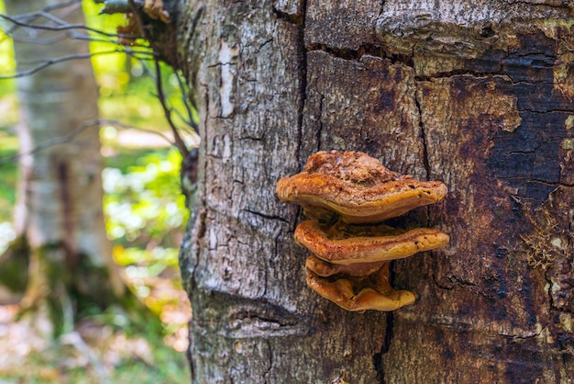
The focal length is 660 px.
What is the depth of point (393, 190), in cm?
54.8
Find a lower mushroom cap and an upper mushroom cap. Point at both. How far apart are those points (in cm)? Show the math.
Lower mushroom cap: pixel (365, 242), depth: about 55.2 cm
Upper mushroom cap: pixel (356, 189), depth: about 55.3 cm
Difference in the image plane: about 4.5 cm
Depth difference = 55.3 - 55.2 = 0.1 cm
Total distance = sqrt(difference in the image plane^2 + depth difference^2) = sqrt(4.5^2 + 0.1^2) = 4.5 cm
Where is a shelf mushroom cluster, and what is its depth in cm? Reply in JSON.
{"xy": [358, 226], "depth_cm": 60.2}
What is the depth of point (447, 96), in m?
0.61
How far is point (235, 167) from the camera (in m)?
0.70
